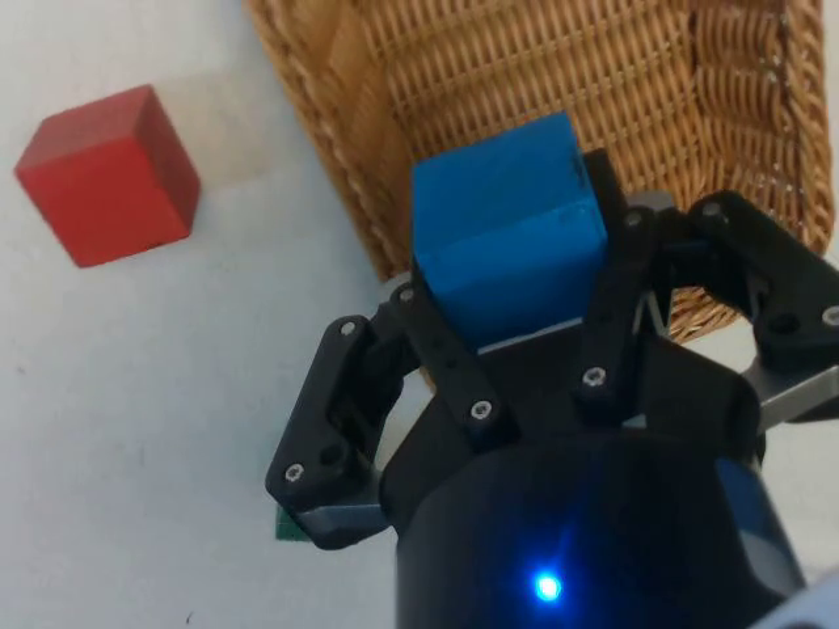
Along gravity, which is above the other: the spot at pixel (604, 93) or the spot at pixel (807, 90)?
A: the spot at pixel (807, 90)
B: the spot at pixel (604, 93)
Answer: A
